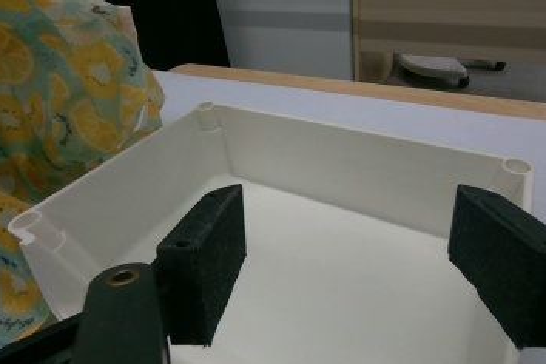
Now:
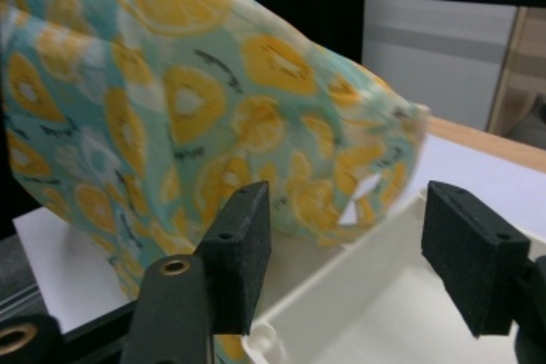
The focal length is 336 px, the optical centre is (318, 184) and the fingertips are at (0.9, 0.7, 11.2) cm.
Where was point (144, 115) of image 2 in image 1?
out of view
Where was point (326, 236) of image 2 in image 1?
[112, 151]
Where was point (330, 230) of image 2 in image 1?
[115, 144]
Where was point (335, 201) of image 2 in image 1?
[97, 109]
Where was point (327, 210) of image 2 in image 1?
[101, 123]
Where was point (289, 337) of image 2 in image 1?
[76, 228]
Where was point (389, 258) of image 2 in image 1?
[186, 164]
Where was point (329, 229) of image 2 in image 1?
[114, 144]
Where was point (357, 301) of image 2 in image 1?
[160, 203]
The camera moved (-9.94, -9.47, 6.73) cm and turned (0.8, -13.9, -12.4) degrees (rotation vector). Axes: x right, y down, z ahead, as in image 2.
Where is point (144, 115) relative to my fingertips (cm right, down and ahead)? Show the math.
Same point in image 1: out of view, so can't triangulate
Estimated depth: about 18.1 cm
Right of the camera = (x - centre x) * depth / focal length = (144 - 318) * 18.1 / 336 = -9.4 cm
Down from the camera = (y - centre y) * depth / focal length = (115 - 184) * 18.1 / 336 = -3.7 cm
From the fingertips = (right, down, depth) - fingertips = (-9.4, -3.7, 18.1) - (0.9, 0.7, 11.2) = (-10.3, -4.4, 6.9) cm
Would closing now pinch that exact spot? no
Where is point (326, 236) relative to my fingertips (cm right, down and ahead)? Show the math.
Same point in image 1: (112, 151)
Lens distortion: small
With the camera's turn undone = (112, 151) rotated by (-0.8, 13.9, 12.4) degrees = (221, 128)
Disparity in y = 128 - 236 = -108 px
Pixels from centre = 128 - 184 = -56 px
Depth = (focal length * move down - pixels from centre * move ahead) / disparity = (336 * (-9.47) - (-56) * 6.73) / (-108) = (-3181.92 - (-376.88)) / (-108) = -2805.04 / (-108) = 26.0 cm
Right of the camera = (x - centre x) * depth / focal length = (326 - 318) * 26.0 / 336 = 0.6 cm
Down from the camera = (y - centre y) * depth / focal length = (236 - 184) * 26.0 / 336 = 4.0 cm
From the fingertips = (right, down, depth) - fingertips = (0.6, 4.0, 26.0) - (0.9, 0.7, 11.2) = (-0.3, 3.3, 14.8) cm
Would closing now pinch that exact spot? no
